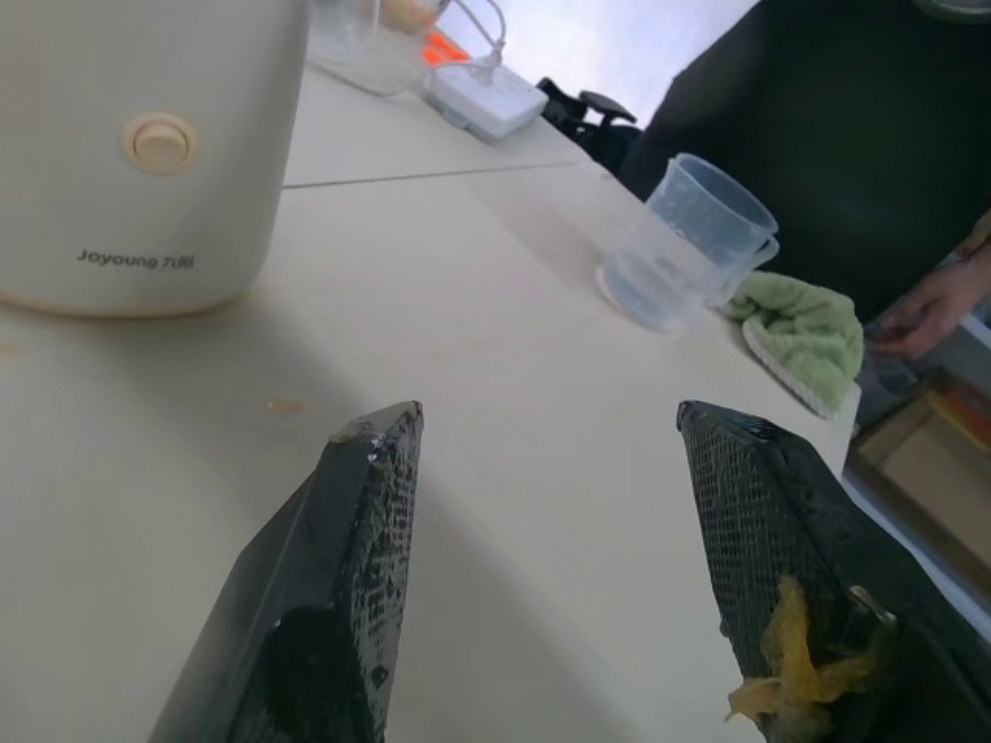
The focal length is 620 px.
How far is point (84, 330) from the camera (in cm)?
21.2
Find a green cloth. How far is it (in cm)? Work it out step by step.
Position in the image: (802, 328)
Opposite edges: (770, 369), (838, 295)
Apparent size = √((838 − 770)² + (369 − 295)²) = 100 px
Real size ≈ 8.7 cm
Distance from the camera = focal length × real size ÷ apparent size = 620 × 8.7 ÷ 100 = 53.9 cm
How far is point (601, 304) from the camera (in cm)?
46.4
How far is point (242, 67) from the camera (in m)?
0.19
